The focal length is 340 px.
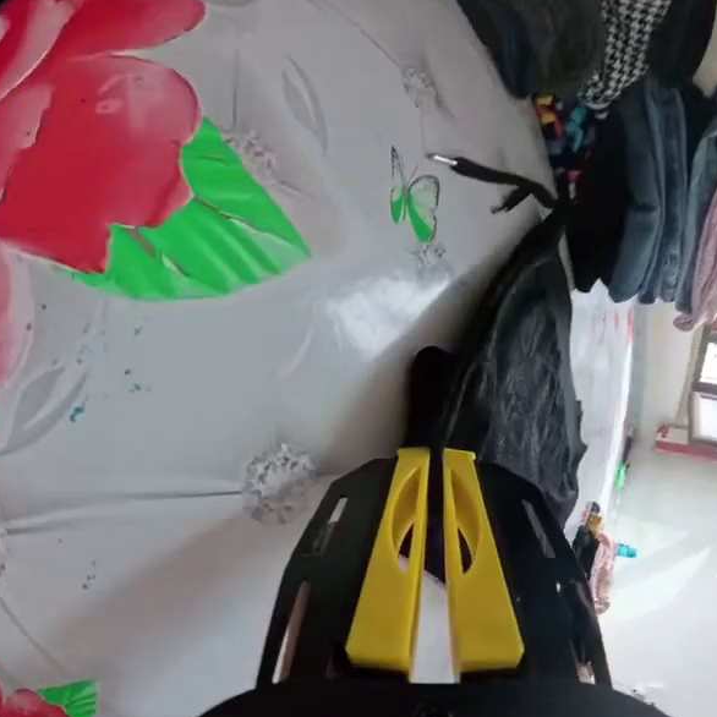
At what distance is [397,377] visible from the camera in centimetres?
16.7

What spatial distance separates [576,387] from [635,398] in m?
1.75

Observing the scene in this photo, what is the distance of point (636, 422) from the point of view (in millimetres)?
1692

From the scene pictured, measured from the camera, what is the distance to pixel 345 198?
0.461ft

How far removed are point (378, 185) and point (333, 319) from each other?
0.221ft

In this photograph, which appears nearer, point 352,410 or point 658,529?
point 352,410

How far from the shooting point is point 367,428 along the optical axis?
0.15m

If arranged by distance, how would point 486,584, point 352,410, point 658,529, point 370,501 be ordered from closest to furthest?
point 486,584
point 370,501
point 352,410
point 658,529

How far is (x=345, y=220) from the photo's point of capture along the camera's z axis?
0.464 ft

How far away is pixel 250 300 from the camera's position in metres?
0.12

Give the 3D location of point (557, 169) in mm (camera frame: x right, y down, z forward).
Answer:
(207, -233, 331)

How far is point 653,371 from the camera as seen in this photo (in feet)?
4.79

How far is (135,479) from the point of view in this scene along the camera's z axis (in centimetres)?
8.8

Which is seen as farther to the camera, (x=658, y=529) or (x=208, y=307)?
(x=658, y=529)

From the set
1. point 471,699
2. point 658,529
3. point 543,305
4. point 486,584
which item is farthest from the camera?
point 658,529

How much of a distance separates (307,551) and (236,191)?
0.11m

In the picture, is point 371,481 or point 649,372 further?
point 649,372

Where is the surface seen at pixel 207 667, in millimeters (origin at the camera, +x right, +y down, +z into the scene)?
(-66, 107, 90)

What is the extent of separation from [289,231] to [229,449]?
0.08 metres

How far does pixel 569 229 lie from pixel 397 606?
0.46m

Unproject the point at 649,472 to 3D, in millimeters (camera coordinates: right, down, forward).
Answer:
(1876, 651, 1603)

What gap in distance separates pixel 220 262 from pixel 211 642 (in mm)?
131

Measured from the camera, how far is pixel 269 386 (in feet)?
0.40
